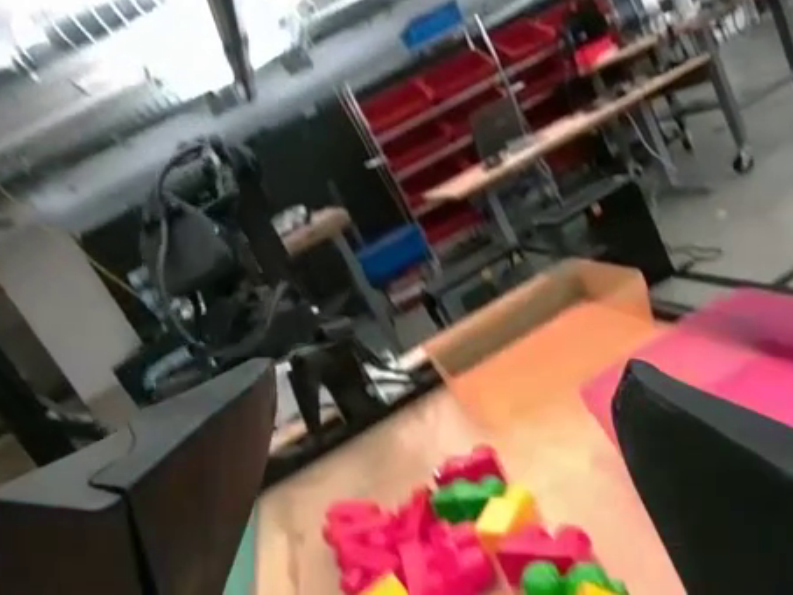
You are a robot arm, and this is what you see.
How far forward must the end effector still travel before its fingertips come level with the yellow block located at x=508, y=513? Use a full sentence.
Along the tool axis, the yellow block located at x=508, y=513 sits beyond the tool tip by 10.4 in.
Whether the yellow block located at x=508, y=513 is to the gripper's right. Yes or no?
Yes
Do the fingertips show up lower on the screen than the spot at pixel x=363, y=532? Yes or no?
No.
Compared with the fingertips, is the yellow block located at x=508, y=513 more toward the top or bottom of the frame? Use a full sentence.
The yellow block located at x=508, y=513 is closer to the bottom edge than the fingertips.
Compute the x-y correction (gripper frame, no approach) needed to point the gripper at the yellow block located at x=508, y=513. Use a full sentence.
The in-plane displacement from the gripper axis to the yellow block located at x=508, y=513 amounts to 3.1 in to the right and 10.9 in down.
